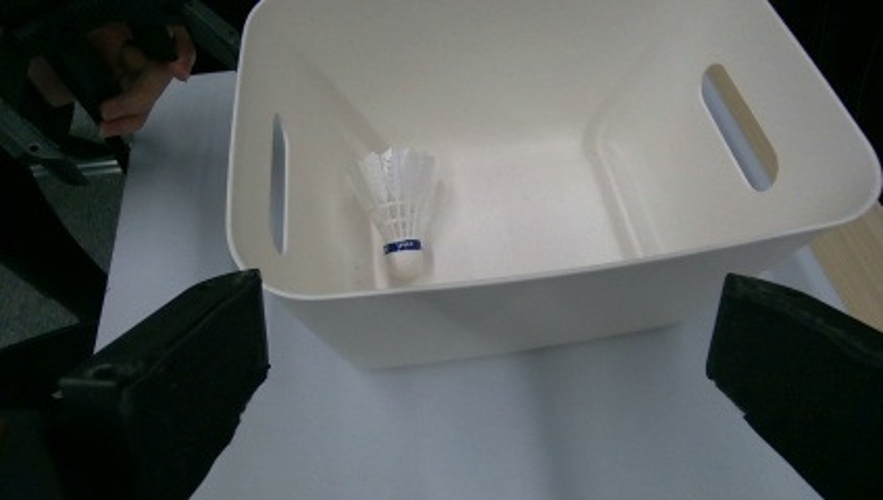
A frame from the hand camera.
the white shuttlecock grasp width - 4.4 cm
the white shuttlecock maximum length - 6.5 cm
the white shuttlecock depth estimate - 28.9 cm
